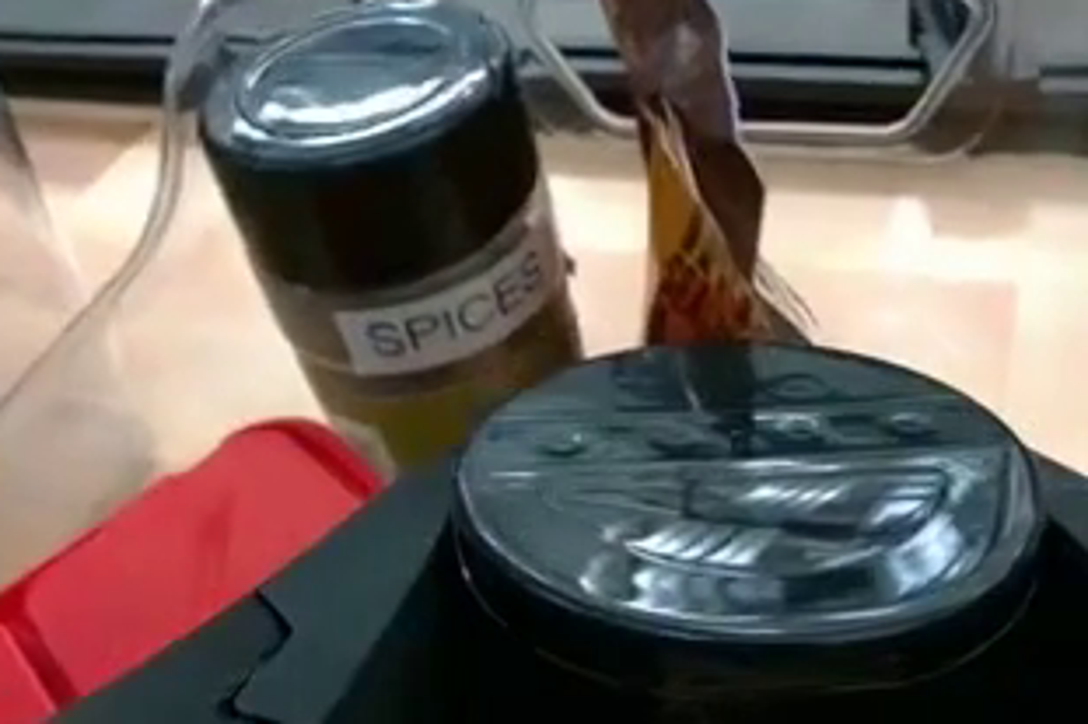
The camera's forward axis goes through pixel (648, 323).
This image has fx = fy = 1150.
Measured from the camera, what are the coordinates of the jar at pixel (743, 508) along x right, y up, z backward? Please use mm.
(7, -14, -82)
